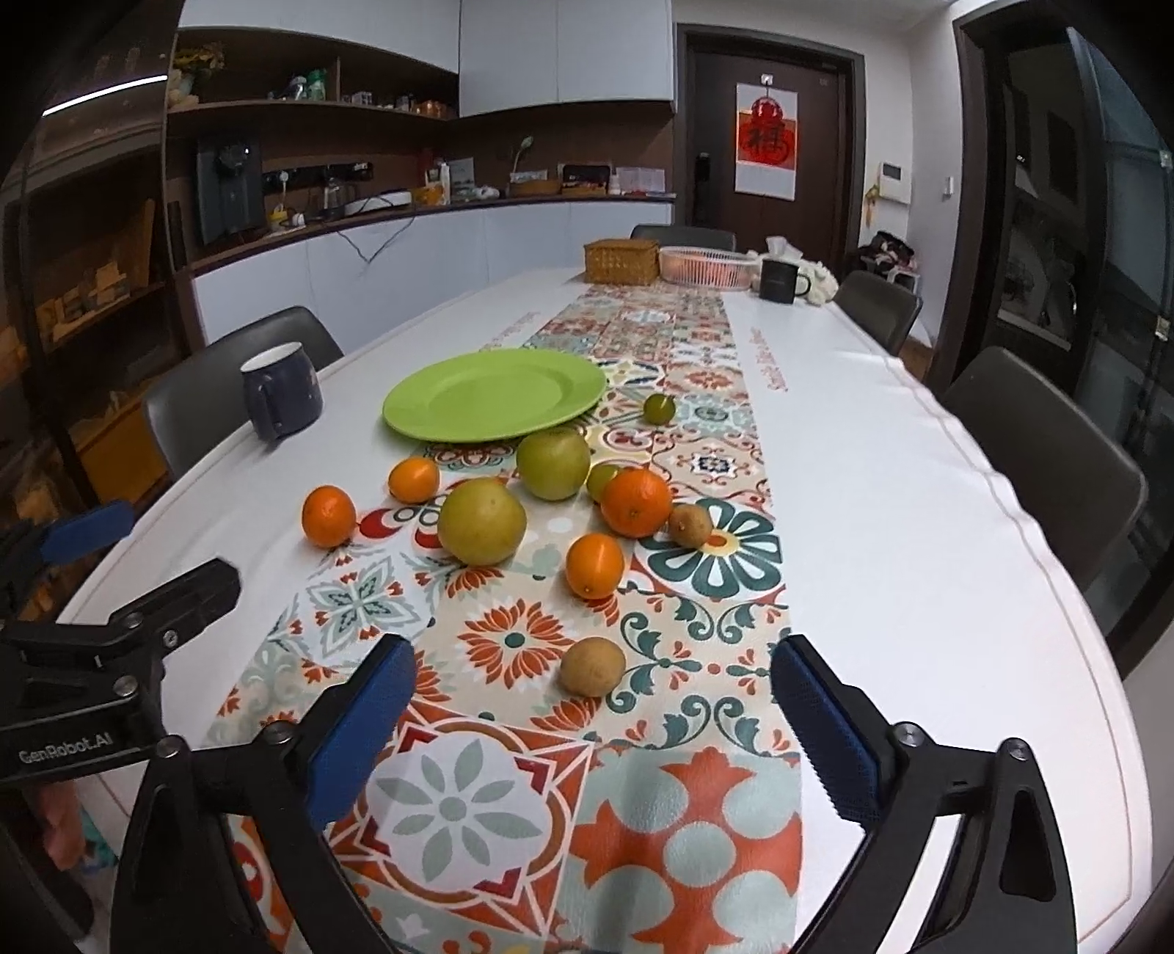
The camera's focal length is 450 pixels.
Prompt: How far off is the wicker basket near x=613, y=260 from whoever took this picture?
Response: 93.3 cm

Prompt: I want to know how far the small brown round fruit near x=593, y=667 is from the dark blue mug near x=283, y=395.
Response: 41.8 cm

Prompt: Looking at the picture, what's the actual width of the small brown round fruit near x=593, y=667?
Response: 2.7 cm

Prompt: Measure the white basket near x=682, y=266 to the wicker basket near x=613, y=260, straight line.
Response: 16.9 cm

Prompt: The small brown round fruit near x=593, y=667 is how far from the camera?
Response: 18.4 cm

